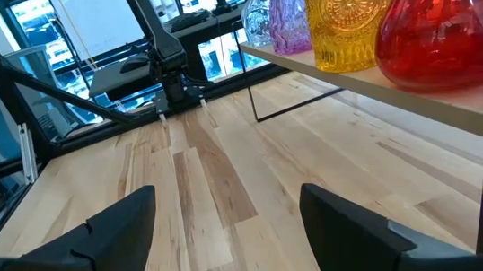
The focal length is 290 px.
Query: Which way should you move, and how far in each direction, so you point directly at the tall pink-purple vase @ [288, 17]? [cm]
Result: Right 8.3 cm; up 7.7 cm.
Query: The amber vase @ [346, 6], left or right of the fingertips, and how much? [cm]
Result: Right 9.0 cm.
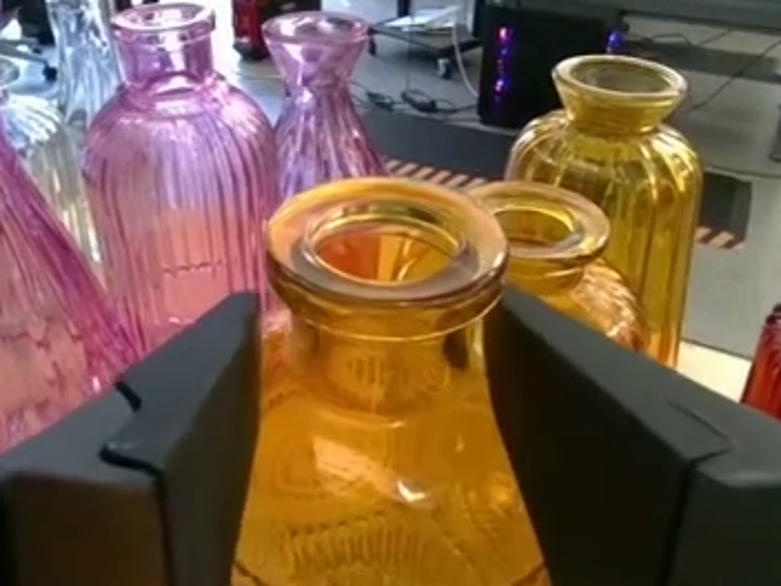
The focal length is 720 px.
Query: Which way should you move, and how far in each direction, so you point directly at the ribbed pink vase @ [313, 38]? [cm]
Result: Left 1.2 cm; up 2.0 cm.
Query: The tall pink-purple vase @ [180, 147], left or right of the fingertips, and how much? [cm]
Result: Left 5.1 cm.
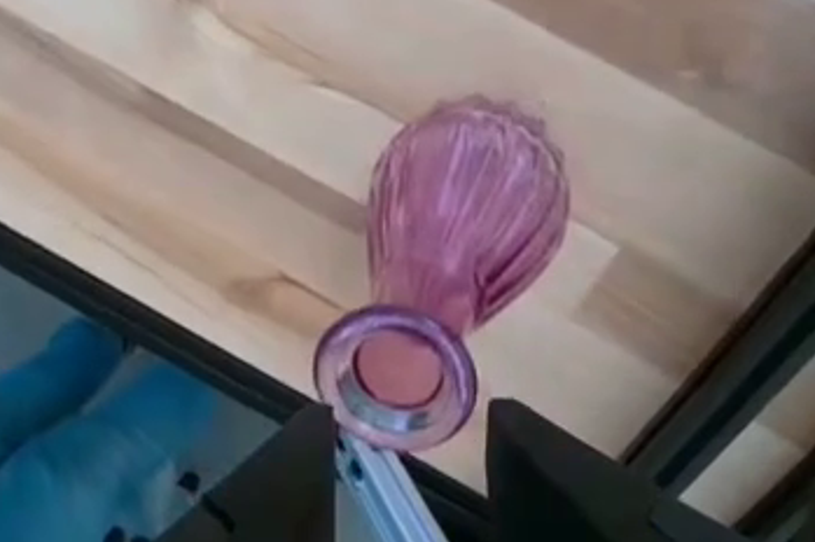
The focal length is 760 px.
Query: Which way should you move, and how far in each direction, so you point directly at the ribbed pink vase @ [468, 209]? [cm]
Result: Right 2.7 cm; up 0.3 cm.
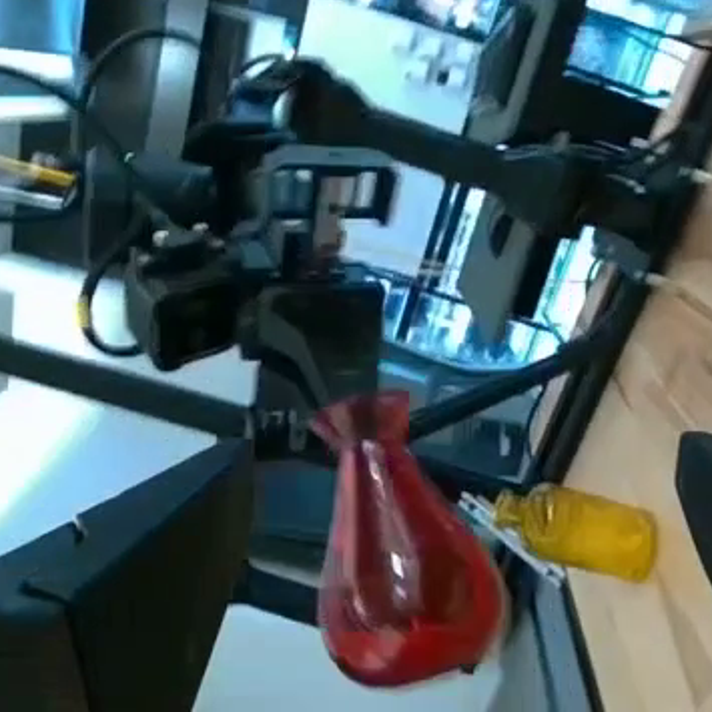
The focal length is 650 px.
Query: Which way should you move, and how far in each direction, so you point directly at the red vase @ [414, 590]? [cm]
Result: Left 0.8 cm; down 10.3 cm.
